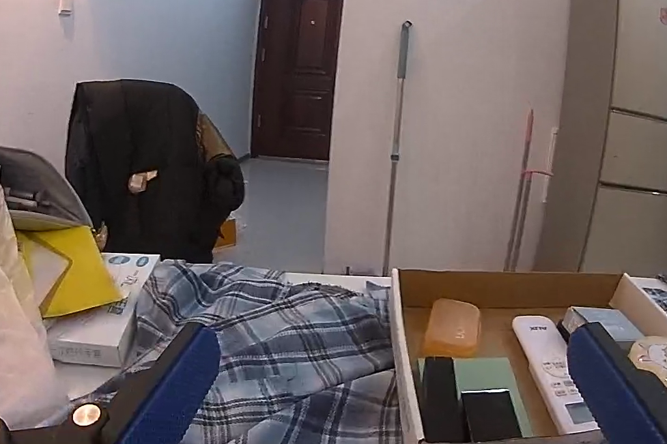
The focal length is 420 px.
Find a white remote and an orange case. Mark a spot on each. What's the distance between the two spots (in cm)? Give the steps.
White remote: pixel (553, 371), depth ≈ 27.8 cm
Orange case: pixel (454, 327), depth ≈ 32.0 cm
Offset in the image plane ≈ 7.5 cm
Depth offset = 32.0 - 27.8 = 4.2 cm
Straight-line distance = sqrt(offset in the image plane^2 + depth offset^2) = sqrt(7.5^2 + 4.2^2) = 8.6 cm
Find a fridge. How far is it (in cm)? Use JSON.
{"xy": [642, 84], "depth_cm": 116.4}
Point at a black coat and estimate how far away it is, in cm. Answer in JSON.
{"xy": [150, 166], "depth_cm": 120.4}
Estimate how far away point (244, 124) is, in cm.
407.6
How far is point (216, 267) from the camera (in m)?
0.41
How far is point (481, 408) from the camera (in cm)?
21.9
